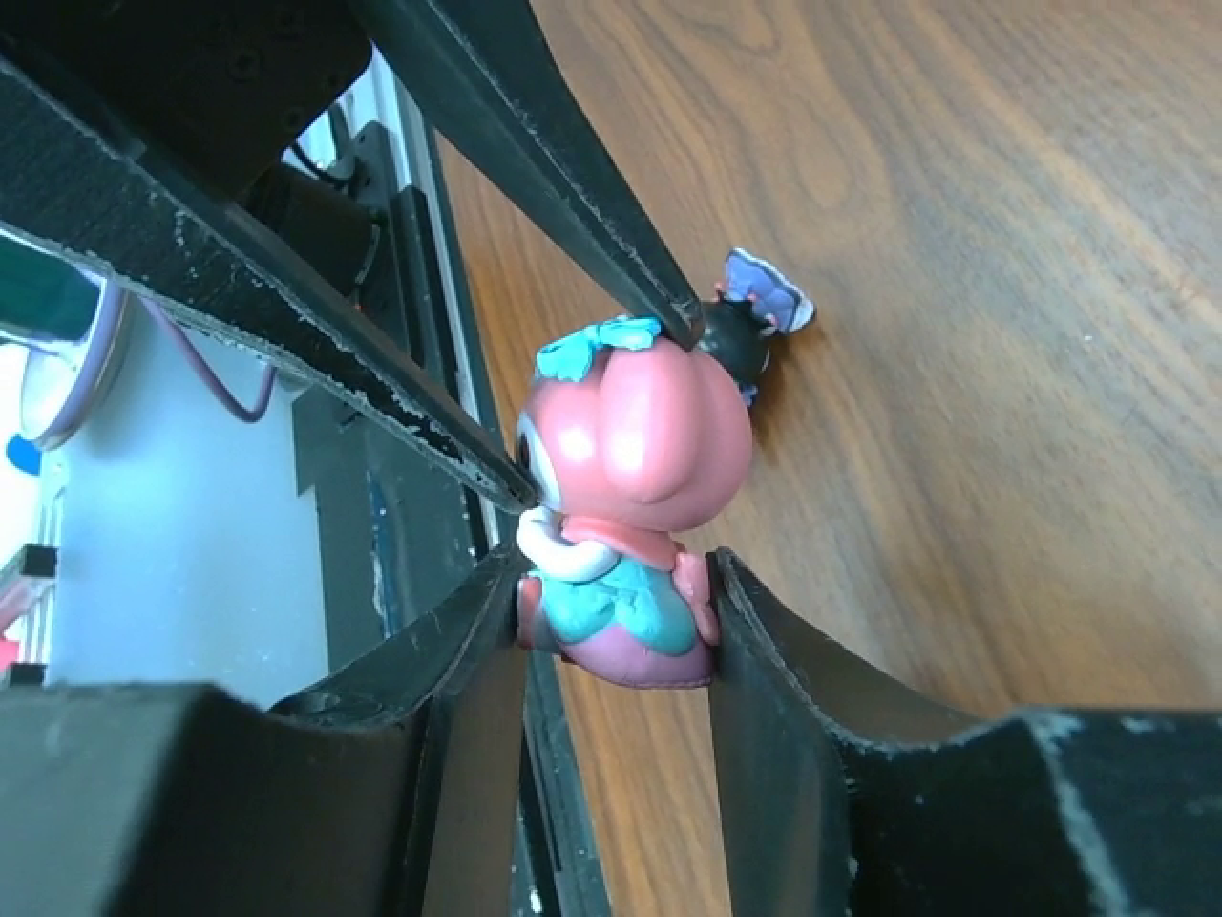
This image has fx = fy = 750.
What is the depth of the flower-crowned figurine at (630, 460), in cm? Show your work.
Physical size ~ 5.2 cm
Edge pixels: (592, 673), (656, 320)
Apparent size = sqrt((656 - 592)**2 + (673 - 320)**2) = 359 px
Depth = focal length * physical size / apparent size = 750 * 5.2 / 359 = 10.9 cm
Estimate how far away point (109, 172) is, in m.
0.079
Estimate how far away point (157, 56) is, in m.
0.106
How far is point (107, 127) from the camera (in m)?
0.078
